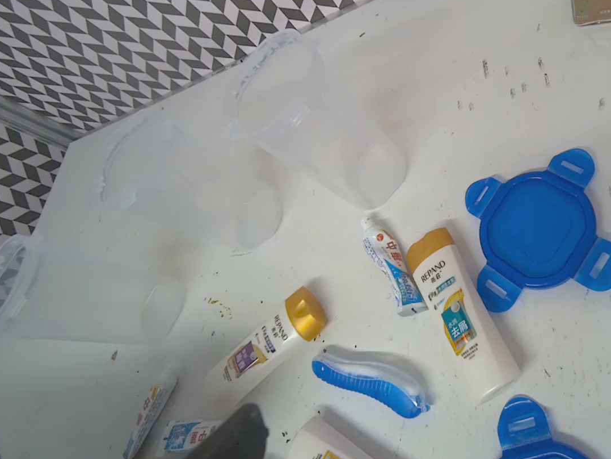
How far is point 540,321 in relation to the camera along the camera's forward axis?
0.23m

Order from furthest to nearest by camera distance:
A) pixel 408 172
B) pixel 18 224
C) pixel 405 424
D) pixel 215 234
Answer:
pixel 18 224 > pixel 215 234 > pixel 408 172 > pixel 405 424

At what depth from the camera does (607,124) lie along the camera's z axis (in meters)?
0.24

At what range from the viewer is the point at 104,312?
44.7cm

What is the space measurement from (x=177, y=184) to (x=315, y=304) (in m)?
0.15

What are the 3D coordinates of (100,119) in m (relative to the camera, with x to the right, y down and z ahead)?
(-0.371, -0.200, 0.867)

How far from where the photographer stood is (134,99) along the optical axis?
2.585 ft

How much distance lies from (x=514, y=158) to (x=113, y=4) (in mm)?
589

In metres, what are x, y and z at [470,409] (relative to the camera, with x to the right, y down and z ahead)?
(0.112, 0.116, 0.248)

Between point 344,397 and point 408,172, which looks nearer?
point 344,397

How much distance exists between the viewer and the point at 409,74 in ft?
1.27

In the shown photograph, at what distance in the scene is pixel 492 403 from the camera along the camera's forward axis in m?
0.24

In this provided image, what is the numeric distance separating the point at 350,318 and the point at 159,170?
193 millimetres

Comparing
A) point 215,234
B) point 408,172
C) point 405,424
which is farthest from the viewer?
point 215,234

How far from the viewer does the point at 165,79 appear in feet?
2.38

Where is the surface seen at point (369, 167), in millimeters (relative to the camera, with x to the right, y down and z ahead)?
(56, -49, 321)

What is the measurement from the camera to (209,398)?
15.87 inches

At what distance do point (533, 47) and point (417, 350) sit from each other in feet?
0.89

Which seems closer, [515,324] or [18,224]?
[515,324]

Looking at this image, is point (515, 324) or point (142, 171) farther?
point (142, 171)

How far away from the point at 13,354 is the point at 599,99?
31.10 inches

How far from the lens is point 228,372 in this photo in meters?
0.39

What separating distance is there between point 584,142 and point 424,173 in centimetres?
13.7
